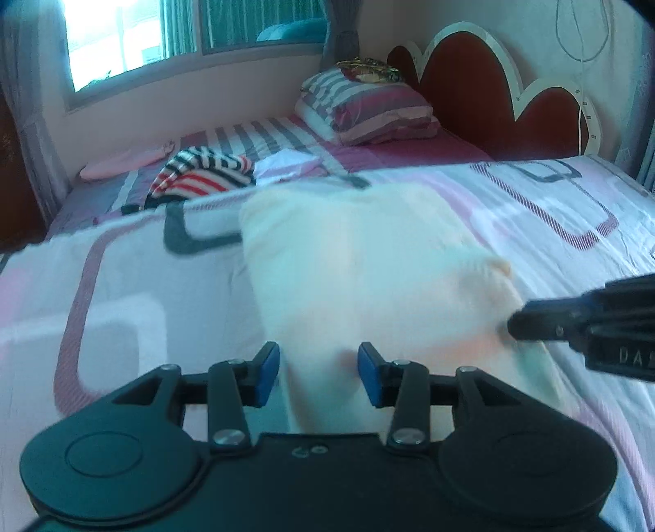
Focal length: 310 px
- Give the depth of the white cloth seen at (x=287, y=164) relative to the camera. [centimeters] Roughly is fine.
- I'd estimate 97 centimeters.
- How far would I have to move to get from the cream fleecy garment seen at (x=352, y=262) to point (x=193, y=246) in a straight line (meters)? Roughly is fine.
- Estimated: 0.16 meters.
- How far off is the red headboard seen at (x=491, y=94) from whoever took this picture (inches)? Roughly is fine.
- Around 40 inches.
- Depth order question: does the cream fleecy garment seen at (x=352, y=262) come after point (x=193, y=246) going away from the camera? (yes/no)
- No.
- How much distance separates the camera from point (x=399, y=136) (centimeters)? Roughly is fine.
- It's roughly 122 centimeters from the lens.
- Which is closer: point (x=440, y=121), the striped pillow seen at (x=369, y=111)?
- I'd say the striped pillow seen at (x=369, y=111).
